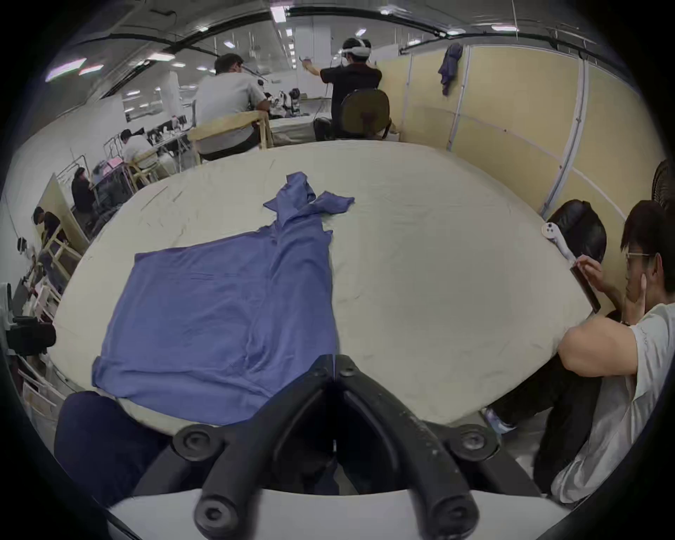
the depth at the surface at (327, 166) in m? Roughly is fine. Estimated at 0.64 metres.
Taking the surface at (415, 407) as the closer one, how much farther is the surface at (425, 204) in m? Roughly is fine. Depth difference is 0.28 metres.
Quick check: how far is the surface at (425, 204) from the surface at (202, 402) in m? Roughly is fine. Somewhere around 0.60 metres.
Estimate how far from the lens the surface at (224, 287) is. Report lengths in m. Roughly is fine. Its depth is about 0.30 metres.
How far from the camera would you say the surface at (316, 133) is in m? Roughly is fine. Depth: 1.59 metres.
